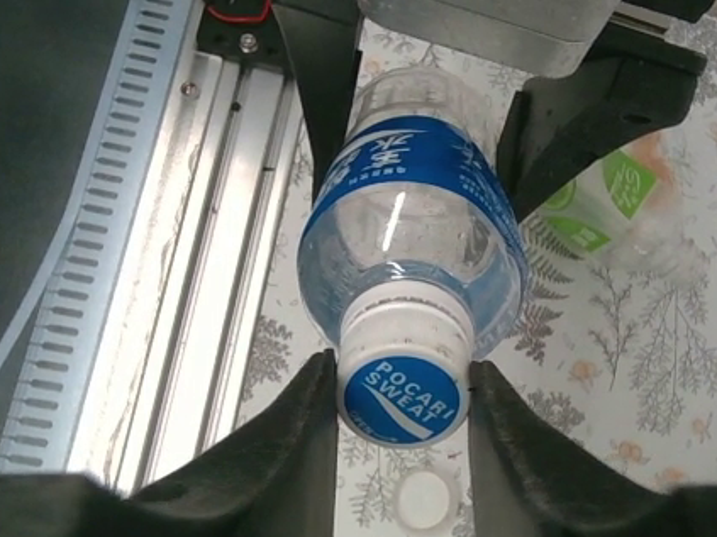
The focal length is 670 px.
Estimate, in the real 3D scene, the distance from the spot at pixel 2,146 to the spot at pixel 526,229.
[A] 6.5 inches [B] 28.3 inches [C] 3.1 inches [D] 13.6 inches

D

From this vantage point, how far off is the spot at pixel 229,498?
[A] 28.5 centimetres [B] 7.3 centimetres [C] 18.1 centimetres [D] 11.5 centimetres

B

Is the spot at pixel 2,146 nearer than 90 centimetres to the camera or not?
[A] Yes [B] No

A

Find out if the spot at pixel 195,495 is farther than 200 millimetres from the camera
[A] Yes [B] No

B

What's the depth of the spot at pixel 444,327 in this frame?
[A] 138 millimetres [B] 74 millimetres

A

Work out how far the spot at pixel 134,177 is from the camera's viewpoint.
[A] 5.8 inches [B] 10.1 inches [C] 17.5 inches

C

